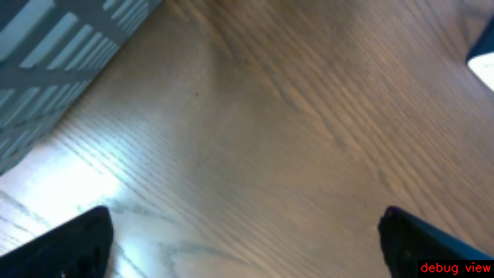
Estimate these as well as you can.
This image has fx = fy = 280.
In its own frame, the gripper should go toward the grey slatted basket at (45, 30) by eight centimetres to the left and six centimetres up.
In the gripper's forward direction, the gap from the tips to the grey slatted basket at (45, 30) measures four centimetres.
